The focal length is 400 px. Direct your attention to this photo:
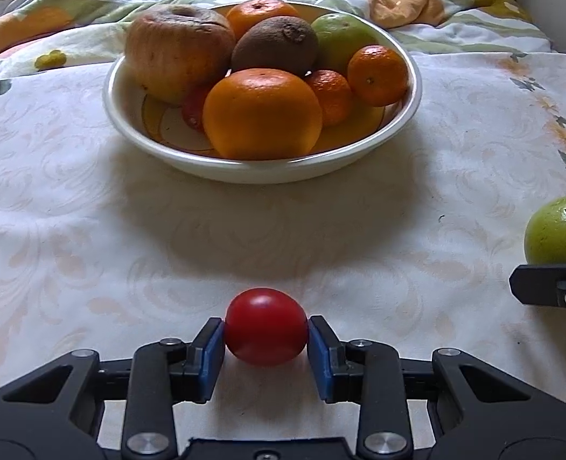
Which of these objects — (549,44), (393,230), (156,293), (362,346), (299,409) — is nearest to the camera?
(362,346)

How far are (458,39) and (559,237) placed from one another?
701mm

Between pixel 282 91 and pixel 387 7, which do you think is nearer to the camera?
pixel 282 91

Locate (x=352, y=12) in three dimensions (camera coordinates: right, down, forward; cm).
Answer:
(12.7, -38.7, 63.5)

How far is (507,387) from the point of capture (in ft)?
0.25

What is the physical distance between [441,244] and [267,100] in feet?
0.36

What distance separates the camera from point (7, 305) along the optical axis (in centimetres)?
16.8

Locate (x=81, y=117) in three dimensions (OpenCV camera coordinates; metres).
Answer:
(-0.143, -0.081, 0.253)

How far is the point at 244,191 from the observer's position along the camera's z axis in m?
0.21

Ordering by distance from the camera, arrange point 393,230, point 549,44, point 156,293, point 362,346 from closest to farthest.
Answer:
1. point 362,346
2. point 156,293
3. point 393,230
4. point 549,44

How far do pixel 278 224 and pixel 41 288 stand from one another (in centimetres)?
12.5

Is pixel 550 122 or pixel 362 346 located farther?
pixel 550 122

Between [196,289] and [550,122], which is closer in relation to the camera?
[196,289]

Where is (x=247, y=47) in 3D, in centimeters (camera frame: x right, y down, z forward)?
(-1.9, -10.0, 20.4)

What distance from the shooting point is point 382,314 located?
0.560ft

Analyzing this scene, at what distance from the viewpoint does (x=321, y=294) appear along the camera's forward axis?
17.6 centimetres

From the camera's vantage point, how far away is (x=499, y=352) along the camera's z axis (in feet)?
0.52

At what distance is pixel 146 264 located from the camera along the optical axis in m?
0.18

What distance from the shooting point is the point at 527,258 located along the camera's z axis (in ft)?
0.57

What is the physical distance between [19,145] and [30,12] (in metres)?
0.67

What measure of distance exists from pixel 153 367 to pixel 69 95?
0.27 m

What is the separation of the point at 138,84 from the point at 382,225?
0.18 m

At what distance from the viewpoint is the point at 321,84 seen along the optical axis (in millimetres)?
211
